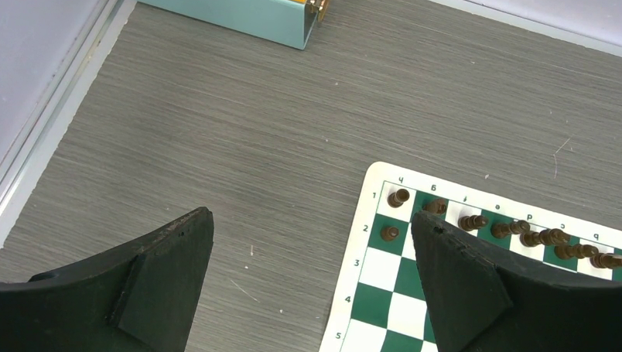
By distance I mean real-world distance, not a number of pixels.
distance from point (76, 83) to point (12, 104) is roughly 0.076 m
Point (107, 25) appears at a camera distance of 0.416 m.
Going straight from point (179, 318) to point (295, 122) covers 0.290 m.
